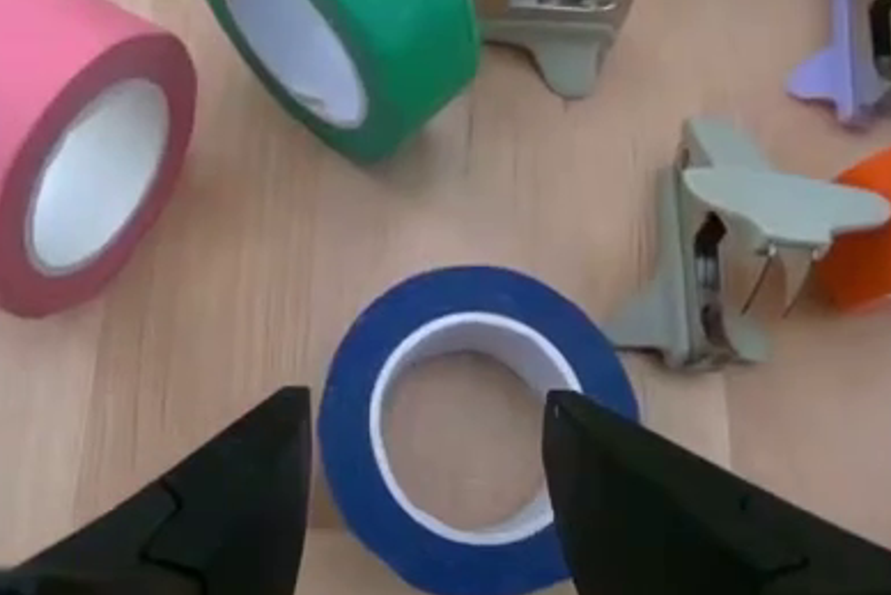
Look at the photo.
Carrying the pale grey-green claw-shaped staple remover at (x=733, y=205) to the blue roll means a horizontal move to the left in the frame.
Toward the blue roll, the pale grey-green claw-shaped staple remover must move in the image in this vertical direction: down.
